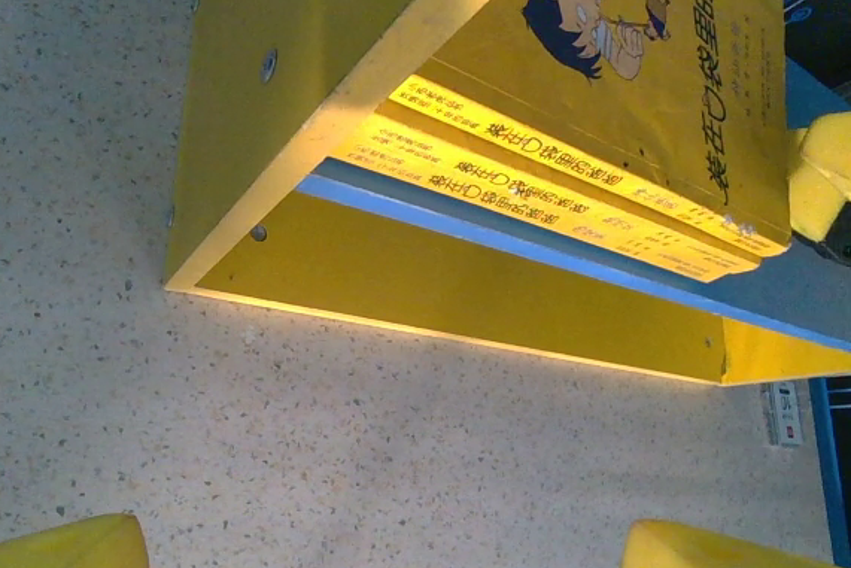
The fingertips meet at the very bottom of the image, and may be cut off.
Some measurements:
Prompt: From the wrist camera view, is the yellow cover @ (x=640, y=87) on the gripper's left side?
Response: Nope

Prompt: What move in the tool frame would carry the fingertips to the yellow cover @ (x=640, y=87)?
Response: Shift 3.5 in to the right, 2.3 in up and 6.0 in forward.

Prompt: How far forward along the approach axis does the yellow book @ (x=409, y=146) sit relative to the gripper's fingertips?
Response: Roughly 4.2 in ahead of the tips.

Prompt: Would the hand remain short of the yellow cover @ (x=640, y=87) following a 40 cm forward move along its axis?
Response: Nope

